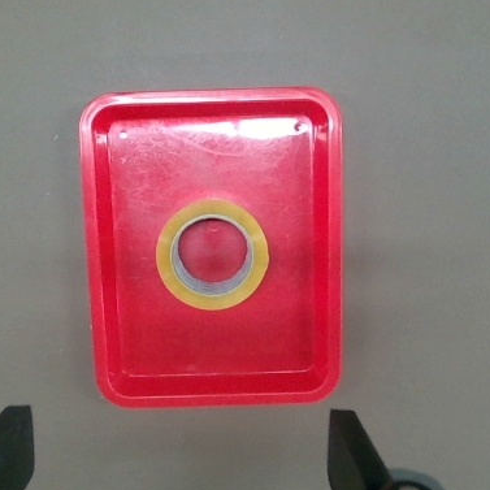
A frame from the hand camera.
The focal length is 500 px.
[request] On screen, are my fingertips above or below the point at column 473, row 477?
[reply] Above
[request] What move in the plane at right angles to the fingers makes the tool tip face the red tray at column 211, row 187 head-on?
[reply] Right: 0.6 cm; up: 7.0 cm
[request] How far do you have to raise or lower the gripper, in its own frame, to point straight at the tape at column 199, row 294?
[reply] Down: 3.6 cm
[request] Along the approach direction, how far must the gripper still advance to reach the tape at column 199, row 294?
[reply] Roughly 34.1 cm
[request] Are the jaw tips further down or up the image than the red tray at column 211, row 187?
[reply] Down
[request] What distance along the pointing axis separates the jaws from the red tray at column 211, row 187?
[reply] Roughly 38.7 cm
